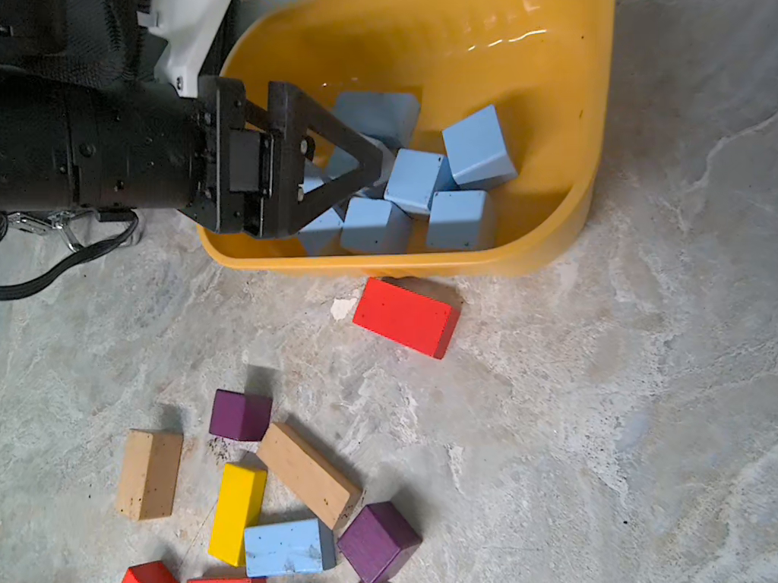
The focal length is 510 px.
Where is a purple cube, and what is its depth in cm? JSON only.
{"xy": [377, 543], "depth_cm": 27.5}
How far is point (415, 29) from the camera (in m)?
0.328
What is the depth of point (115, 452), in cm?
43.9
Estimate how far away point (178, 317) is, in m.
0.429
